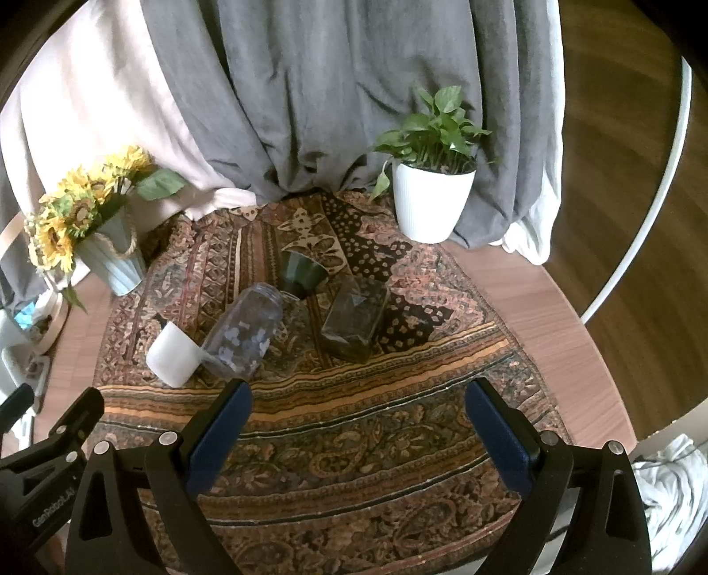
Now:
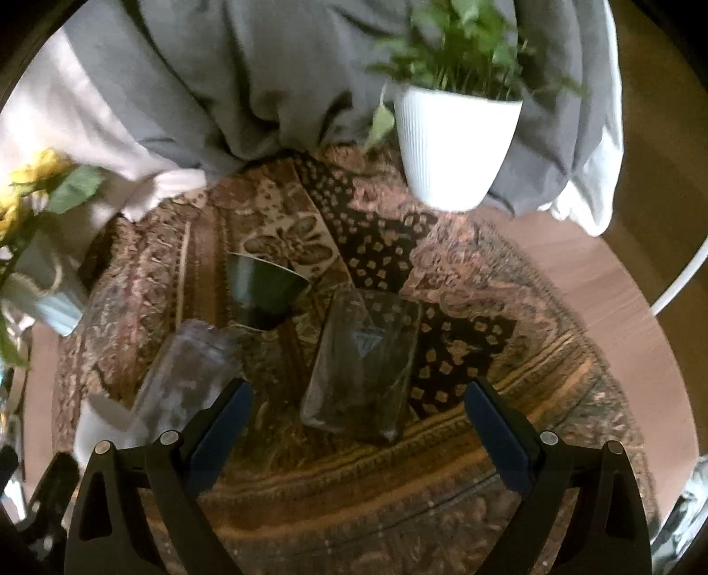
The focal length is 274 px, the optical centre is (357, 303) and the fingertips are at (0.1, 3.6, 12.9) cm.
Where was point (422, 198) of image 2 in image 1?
[406, 233]
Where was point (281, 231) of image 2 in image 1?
[310, 245]
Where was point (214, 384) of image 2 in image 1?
[262, 327]
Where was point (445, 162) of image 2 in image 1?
[420, 211]
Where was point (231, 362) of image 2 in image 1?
[280, 309]
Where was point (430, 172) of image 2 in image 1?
[411, 216]
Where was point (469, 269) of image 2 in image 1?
[427, 278]
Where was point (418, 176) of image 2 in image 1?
[403, 218]
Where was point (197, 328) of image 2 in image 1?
[262, 285]
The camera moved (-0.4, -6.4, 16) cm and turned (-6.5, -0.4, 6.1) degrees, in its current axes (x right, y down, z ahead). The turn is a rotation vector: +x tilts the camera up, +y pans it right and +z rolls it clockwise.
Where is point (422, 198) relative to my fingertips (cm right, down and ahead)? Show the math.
Same point in image 1: (406, 233)
Lens distortion: too large to triangulate
Estimated depth ≈ 31.3 cm
Right of the camera ≈ 8.1 cm
Down from the camera ≈ -13.0 cm
Offset = (right, down, depth) - fingertips = (8.1, -13.0, 31.3) - (0.1, 3.6, 12.9) = (8.0, -16.6, 18.4) cm
If I closed now, would that point be between the fingertips? no
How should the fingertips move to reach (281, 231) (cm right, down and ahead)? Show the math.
Same point in image 1: (310, 245)
Lens distortion: too large to triangulate
Estimated depth ≈ 30.8 cm
Right of the camera ≈ -9.0 cm
Down from the camera ≈ -8.5 cm
Offset = (right, down, depth) - fingertips = (-9.0, -8.5, 30.8) - (0.1, 3.6, 12.9) = (-9.1, -12.1, 17.9) cm
If I closed now, would that point be between the fingertips? no
